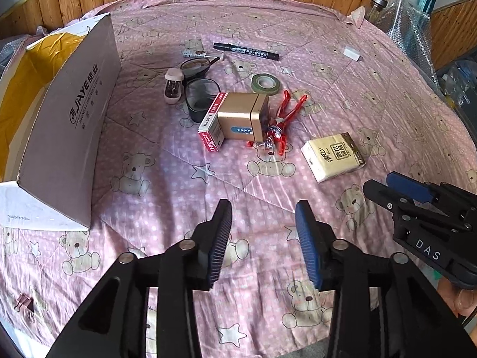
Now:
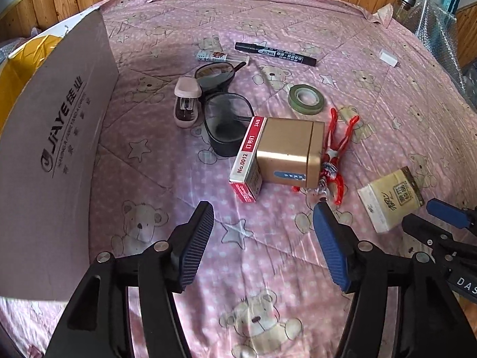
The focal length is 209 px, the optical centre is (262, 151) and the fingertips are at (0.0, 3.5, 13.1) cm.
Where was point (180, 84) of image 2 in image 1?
[168, 72]
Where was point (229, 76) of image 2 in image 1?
[206, 67]
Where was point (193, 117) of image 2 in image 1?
[178, 95]
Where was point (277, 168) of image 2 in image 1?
[232, 124]
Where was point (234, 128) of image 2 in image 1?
[207, 103]
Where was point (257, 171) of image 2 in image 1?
[219, 128]
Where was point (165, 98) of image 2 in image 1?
[157, 84]
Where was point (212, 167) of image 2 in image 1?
[189, 129]
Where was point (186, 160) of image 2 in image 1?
[170, 125]
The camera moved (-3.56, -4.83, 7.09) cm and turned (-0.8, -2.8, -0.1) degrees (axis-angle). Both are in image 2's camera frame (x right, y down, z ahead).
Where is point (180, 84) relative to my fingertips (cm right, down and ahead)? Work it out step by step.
In image 1: (168, 72)
Lens distortion: too large to triangulate
Estimated depth ~ 19.6 cm
Right of the camera ~ -8.6 cm
Down from the camera ~ -6.9 cm
From the fingertips = (right, down, depth) - fingertips = (-8.6, -6.9, 19.6) - (0.0, 3.5, 13.1) = (-8.6, -10.4, 6.5) cm
Between the fingers? no
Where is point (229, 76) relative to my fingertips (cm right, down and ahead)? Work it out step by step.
In image 1: (206, 67)
Lens distortion: too large to triangulate
Estimated depth ~ 24.0 cm
Right of the camera ~ -4.0 cm
Down from the camera ~ -9.1 cm
From the fingertips = (right, down, depth) - fingertips = (-4.0, -9.1, 24.0) - (0.0, 3.5, 13.1) = (-4.0, -12.6, 10.9) cm
Between the fingers? no
